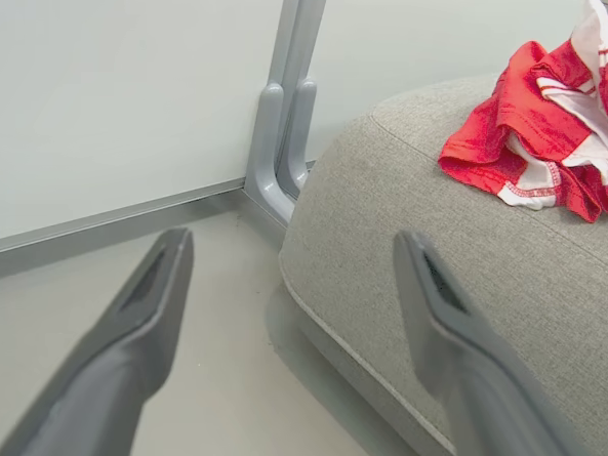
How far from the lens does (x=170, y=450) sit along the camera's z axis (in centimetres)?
50.3

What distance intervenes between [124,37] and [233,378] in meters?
0.41

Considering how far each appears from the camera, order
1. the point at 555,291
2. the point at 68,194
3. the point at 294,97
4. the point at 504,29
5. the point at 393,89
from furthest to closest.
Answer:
the point at 504,29 > the point at 393,89 > the point at 294,97 > the point at 68,194 > the point at 555,291

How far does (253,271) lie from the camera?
747 millimetres

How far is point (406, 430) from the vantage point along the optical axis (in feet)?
1.67

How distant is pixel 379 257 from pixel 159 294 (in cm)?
38.4

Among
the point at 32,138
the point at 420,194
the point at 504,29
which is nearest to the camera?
the point at 420,194

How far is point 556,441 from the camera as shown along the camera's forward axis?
0.06m

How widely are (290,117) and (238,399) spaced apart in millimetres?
431

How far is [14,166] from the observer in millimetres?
528

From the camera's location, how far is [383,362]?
488mm

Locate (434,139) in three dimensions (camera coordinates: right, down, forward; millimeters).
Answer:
(115, -79, 448)

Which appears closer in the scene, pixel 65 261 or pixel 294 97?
pixel 65 261

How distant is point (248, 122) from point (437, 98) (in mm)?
318

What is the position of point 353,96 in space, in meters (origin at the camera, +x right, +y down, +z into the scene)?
(0.087, -0.231, 0.876)

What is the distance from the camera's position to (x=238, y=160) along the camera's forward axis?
77.0 centimetres

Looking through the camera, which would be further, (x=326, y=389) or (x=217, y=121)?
(x=217, y=121)

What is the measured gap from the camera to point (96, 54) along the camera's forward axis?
518 mm

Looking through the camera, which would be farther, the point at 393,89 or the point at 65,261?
the point at 393,89

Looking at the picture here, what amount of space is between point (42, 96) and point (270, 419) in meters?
0.43

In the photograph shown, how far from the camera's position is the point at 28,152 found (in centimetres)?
52.8

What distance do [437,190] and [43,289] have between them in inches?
19.54

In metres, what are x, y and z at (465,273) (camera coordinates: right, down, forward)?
(0.129, 0.036, 0.405)
